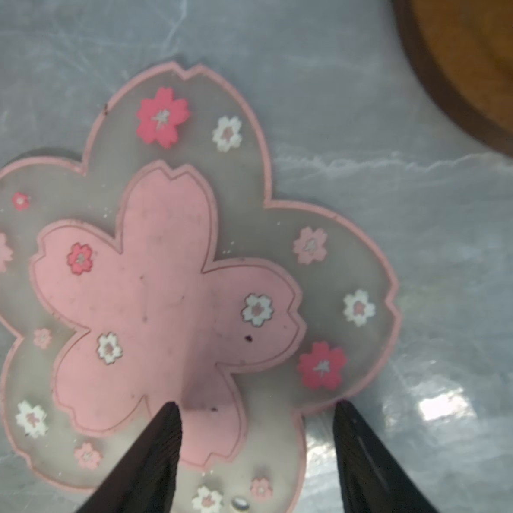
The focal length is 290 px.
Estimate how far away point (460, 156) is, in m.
0.084
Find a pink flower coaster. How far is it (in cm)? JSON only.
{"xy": [147, 267], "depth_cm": 10.1}
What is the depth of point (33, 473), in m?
0.119
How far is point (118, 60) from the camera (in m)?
0.098
